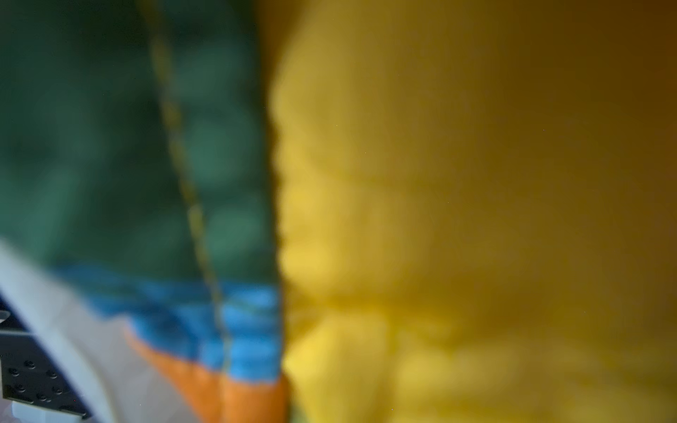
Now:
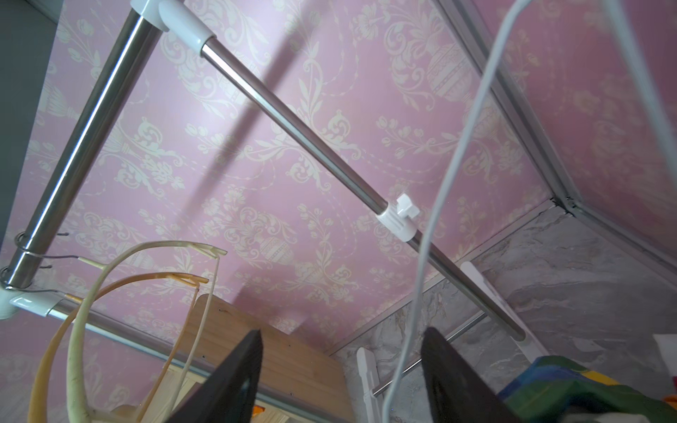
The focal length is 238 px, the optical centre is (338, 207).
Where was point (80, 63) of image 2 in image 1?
out of view
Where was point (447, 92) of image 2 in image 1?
out of view
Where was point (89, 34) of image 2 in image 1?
out of view
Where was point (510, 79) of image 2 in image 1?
out of view
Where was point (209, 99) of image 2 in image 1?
out of view
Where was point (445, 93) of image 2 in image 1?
out of view
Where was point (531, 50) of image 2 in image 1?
out of view
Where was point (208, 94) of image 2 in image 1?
out of view
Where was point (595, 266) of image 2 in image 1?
out of view
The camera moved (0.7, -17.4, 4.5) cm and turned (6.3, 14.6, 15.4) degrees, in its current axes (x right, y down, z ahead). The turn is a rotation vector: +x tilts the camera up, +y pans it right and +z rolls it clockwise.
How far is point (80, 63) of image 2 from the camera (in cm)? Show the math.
Match in image 1: out of view, so can't triangulate
Estimated depth ≈ 42.4 cm
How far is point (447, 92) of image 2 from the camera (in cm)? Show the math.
Match in image 1: out of view, so can't triangulate
Estimated depth ≈ 46.0 cm
